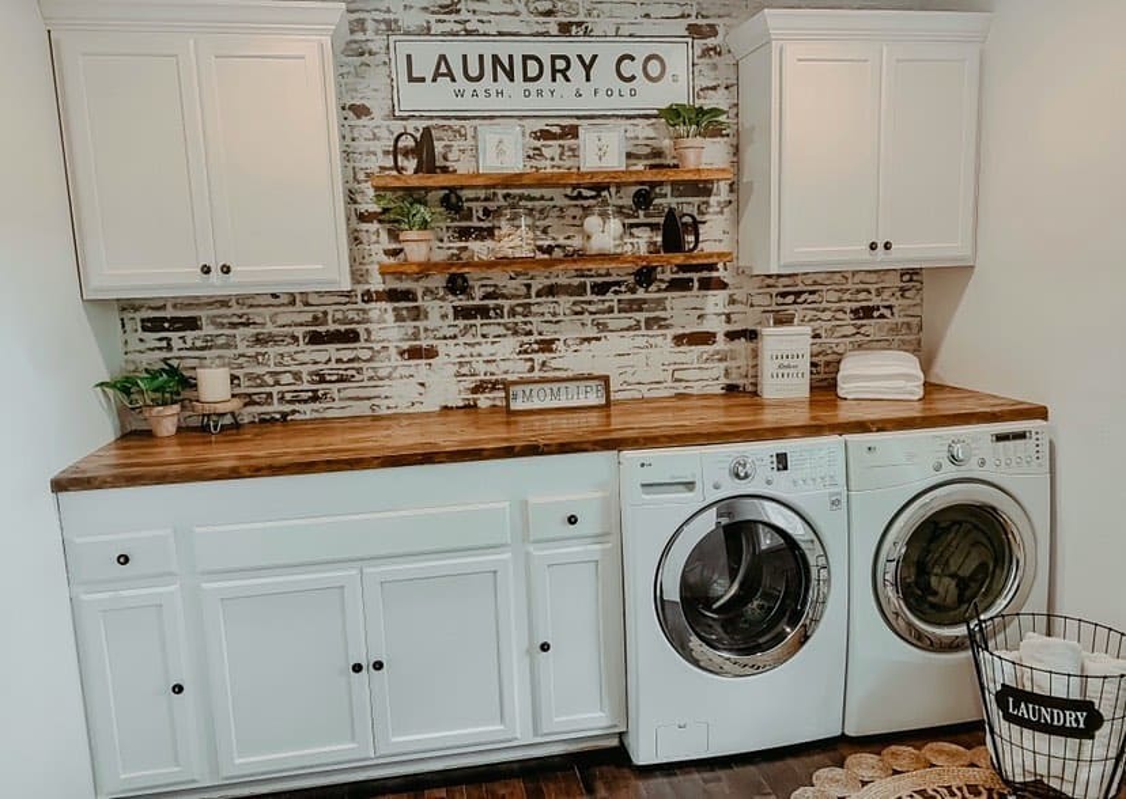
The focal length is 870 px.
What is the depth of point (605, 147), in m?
2.936
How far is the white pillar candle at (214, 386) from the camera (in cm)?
278.5
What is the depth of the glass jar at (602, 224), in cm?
293.6
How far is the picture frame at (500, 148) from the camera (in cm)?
292.8
